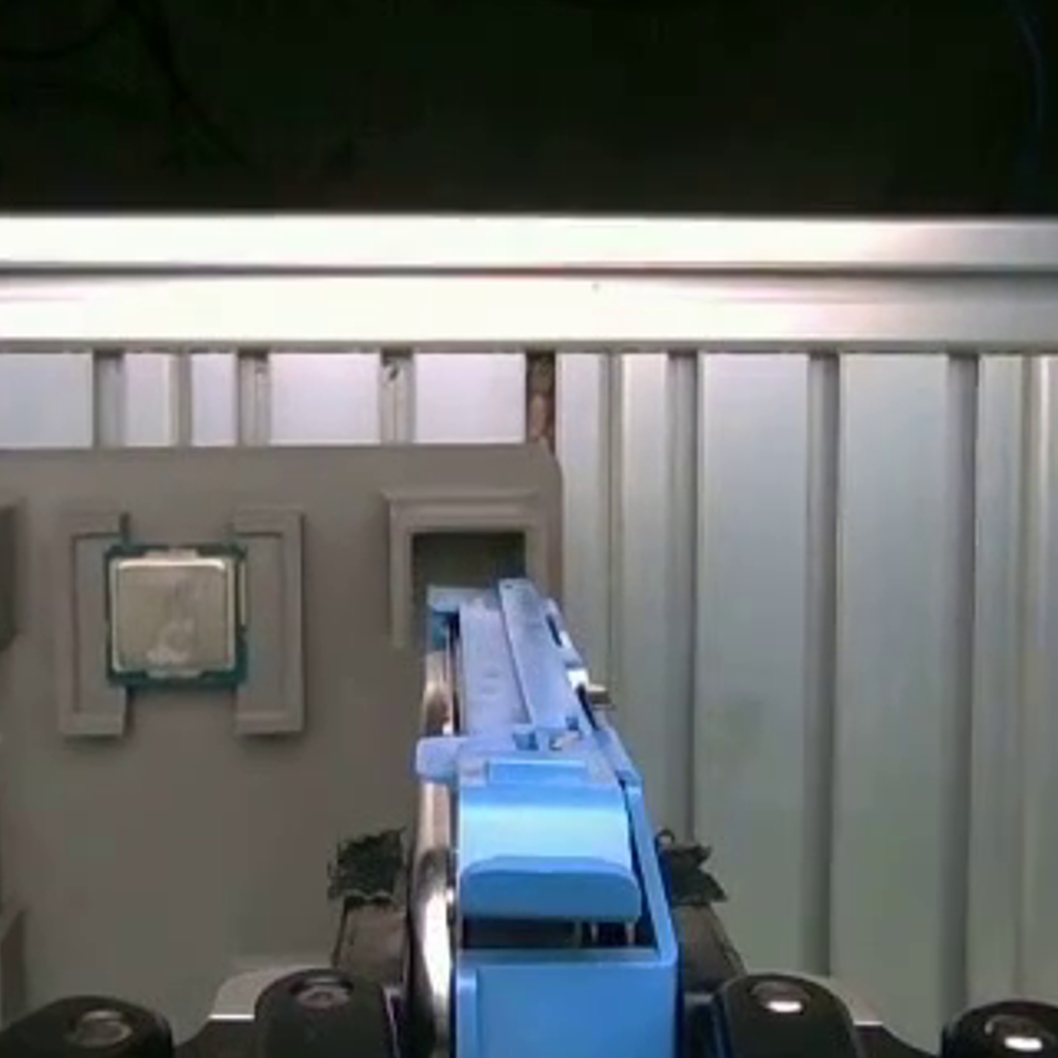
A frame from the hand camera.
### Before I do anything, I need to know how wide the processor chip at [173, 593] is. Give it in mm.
35 millimeters

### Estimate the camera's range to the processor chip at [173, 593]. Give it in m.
0.34 meters

